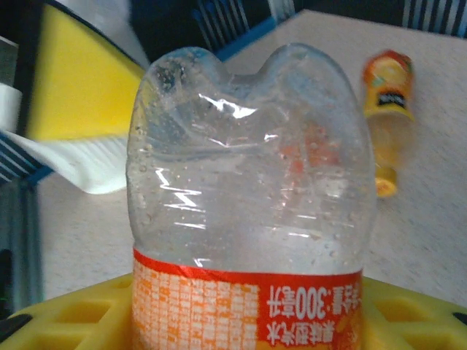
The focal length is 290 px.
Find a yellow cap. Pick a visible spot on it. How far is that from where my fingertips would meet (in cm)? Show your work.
Where the fingertips would meet: at (238, 283), depth: about 9.3 cm
Yellow cap: at (387, 175), depth: about 27.4 cm
Ahead = object depth - fingertip depth = 27.4 - 9.3 = 18.1 cm
Right of the fingertips: about 14.6 cm
Down from the fingertips: about -3.7 cm
Distance = sqrt(ahead^2 + right^2 + down^2) = sqrt(18.1^2 + 14.6^2 + (-3.7)^2) = 23.5 cm
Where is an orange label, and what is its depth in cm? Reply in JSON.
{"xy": [187, 308], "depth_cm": 5.1}
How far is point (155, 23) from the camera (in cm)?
59.6
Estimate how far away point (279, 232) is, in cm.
6.1
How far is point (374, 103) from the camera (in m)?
0.317
